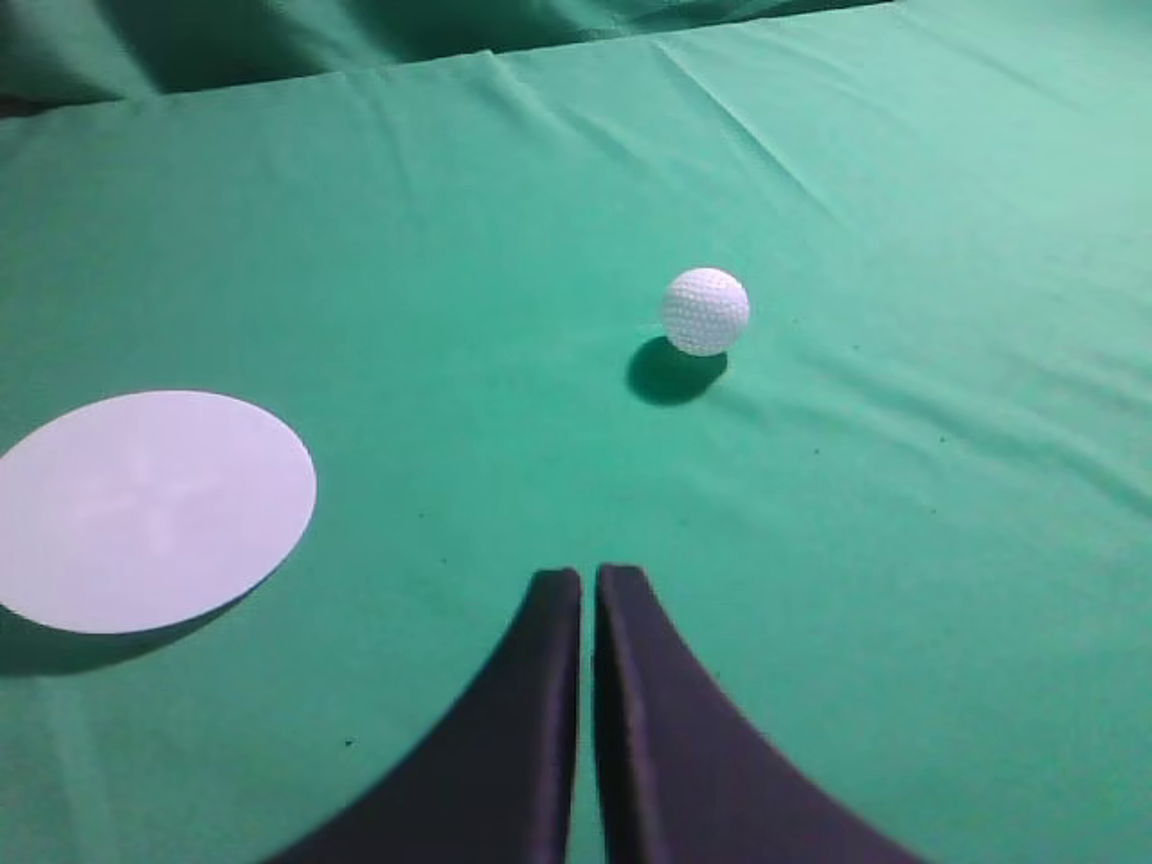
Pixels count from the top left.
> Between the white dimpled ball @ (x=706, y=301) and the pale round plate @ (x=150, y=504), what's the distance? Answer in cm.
23.5
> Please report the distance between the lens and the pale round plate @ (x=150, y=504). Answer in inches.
13.2
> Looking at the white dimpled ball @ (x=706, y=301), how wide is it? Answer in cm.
3.7
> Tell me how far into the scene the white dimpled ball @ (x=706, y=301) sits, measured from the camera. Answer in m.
0.381
